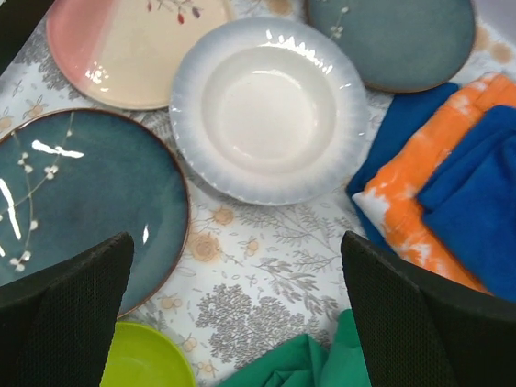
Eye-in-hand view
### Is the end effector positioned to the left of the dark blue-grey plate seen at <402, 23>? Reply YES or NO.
YES

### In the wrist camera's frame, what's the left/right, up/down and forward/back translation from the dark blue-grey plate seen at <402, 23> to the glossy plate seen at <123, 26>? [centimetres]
Left by 33 cm, down by 2 cm, back by 3 cm

